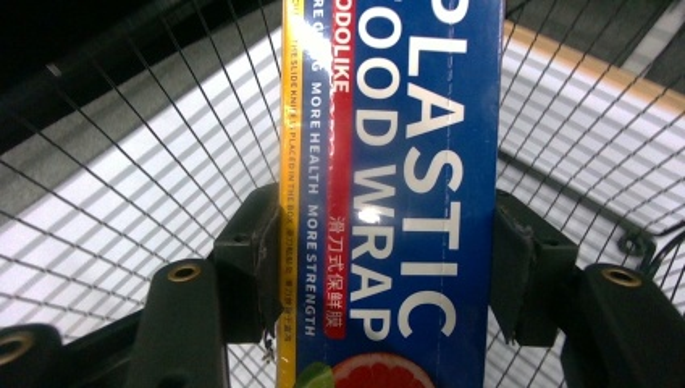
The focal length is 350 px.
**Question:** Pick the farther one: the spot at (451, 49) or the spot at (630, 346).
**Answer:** The spot at (451, 49), by depth.

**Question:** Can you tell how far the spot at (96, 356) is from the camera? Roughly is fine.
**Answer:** Estimated at 6 centimeters.

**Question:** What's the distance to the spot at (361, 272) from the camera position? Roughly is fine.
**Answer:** Maybe 8 centimeters.

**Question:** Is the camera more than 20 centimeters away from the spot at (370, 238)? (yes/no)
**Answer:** no

